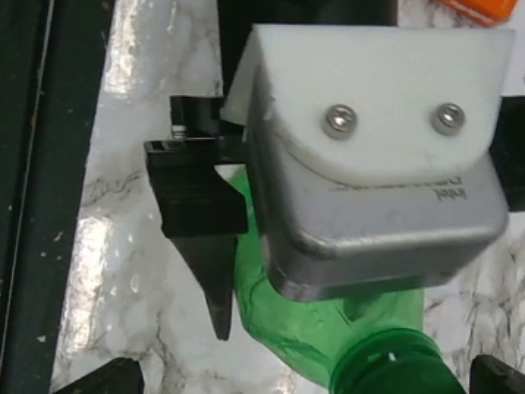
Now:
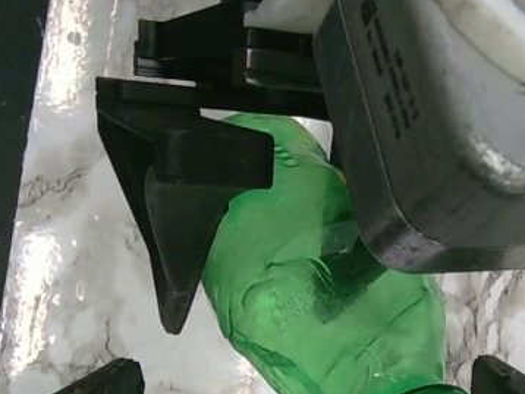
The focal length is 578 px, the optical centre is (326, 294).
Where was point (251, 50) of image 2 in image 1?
moved
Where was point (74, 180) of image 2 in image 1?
[131, 182]
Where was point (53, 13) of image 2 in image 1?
[116, 28]
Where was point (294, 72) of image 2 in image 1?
moved
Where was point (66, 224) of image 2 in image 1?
[123, 222]
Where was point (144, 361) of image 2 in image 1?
[191, 350]
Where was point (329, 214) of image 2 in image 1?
hidden
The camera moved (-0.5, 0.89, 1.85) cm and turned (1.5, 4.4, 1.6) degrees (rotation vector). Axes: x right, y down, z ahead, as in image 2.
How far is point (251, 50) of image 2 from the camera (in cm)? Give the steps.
Same point in image 1: it moved, so can't triangulate
Depth by eye ≈ 10.4 cm
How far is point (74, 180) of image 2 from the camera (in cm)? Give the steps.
Same point in image 1: (131, 182)
Lens distortion: small
With the camera's turn undone = (131, 182) rotated by (-1.5, -4.4, -1.6) degrees = (78, 201)
Disparity in y = 201 - 180 = 21 px
Pixels from centre = 201 - 294 = -93 px
Depth = (focal length · move down - pixels from centre · move ahead) / disparity = (578 · 0.89 - (-93) · 1.85) / 21 = (514.42 - (-172.05)) / 21 = 686.47 / 21 = 32.7 cm
